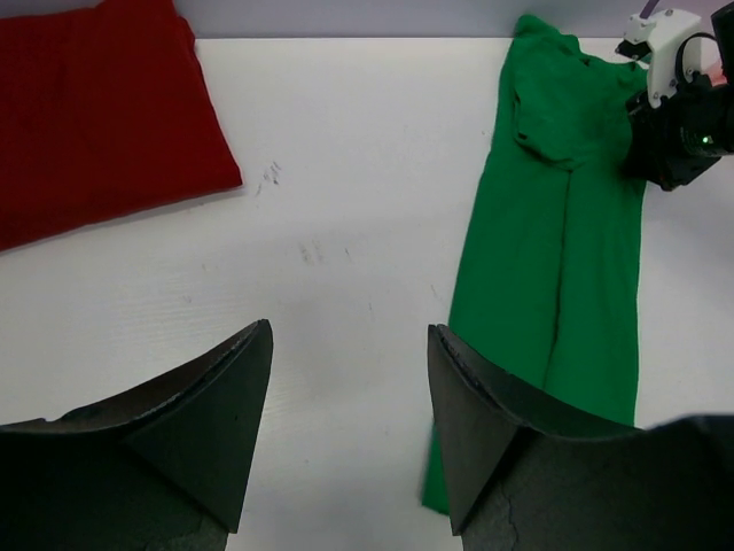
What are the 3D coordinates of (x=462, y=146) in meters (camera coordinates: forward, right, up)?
(0.490, 0.107, 0.144)

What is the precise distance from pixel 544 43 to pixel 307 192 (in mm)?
371

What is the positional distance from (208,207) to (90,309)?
12.6 cm

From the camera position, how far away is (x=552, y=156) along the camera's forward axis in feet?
1.634

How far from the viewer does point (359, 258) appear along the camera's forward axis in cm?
41.3

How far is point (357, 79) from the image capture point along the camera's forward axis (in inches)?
19.24

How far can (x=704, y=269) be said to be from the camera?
507mm

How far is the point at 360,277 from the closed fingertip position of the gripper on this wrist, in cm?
25.8

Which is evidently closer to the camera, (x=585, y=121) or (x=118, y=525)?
(x=118, y=525)

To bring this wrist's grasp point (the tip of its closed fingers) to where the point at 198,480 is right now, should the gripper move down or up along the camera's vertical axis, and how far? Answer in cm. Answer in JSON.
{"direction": "down", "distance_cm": 2.1}

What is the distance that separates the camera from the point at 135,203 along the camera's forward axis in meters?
0.365

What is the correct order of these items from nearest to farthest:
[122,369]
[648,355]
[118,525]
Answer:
[118,525]
[122,369]
[648,355]

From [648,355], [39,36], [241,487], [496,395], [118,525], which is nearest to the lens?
[118,525]

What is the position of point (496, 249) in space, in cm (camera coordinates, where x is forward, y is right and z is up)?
(44.7, 13.0, 2.9)

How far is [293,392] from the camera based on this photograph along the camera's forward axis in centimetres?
35.8

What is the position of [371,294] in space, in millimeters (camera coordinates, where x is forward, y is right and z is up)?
(404, 5, -14)

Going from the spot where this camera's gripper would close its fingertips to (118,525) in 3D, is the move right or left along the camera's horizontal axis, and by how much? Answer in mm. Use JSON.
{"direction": "left", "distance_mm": 29}

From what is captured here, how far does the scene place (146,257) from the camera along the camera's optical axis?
1.211 feet

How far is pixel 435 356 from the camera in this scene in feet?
0.439

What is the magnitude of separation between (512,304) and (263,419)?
0.816 feet

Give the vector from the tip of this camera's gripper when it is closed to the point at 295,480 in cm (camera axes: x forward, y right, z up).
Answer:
(18.6, -4.7, -13.4)

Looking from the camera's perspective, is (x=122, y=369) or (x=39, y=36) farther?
(x=39, y=36)

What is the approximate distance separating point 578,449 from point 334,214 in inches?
15.40

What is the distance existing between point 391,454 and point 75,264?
0.294 m

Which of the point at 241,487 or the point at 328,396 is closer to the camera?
the point at 241,487

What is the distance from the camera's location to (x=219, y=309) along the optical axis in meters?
0.368

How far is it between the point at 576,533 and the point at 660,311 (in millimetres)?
507
